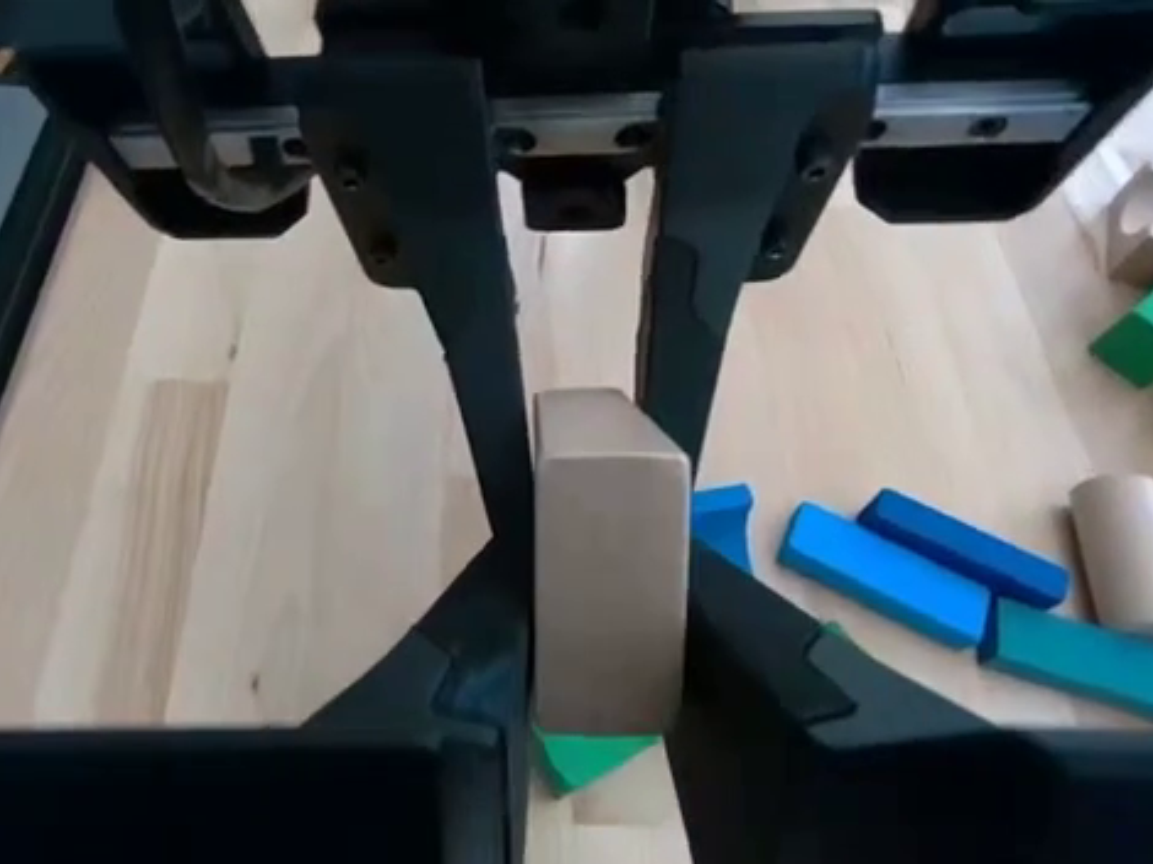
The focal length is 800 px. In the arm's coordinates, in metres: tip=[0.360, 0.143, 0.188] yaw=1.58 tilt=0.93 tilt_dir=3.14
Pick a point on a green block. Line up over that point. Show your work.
Green block: pixel (585, 759)
Going straight down, the gripper lands at: (578, 572)
Offset right in the picture ~ 0.020 m
Offset up in the picture ~ 0.008 m (measured in the arm's xy plane; from this camera angle, the point appears below the landing spot)
Picture right, in the arm's axes = (cos(yaw), sin(yaw)) = (cos(1.58), sin(1.58)) = (-0.009, 1.000)
Picture up, in the arm's axes = (-sin(yaw), cos(yaw)) = (-1.000, -0.009)
Move = offset right * picture right + offset up * picture up = 0.020 * (-0.009, 1.000) + 0.008 * (-1.000, -0.009) = (-0.008, 0.020) m
New position = tip + move = (0.360, 0.143) + (-0.008, 0.020) = (0.352, 0.163) m
Length of the move = sqrt((-0.008)**2 + 0.020**2) = 0.022 m
Already lined up (within 0.02 m)? 0.022 >= 0.02, so no
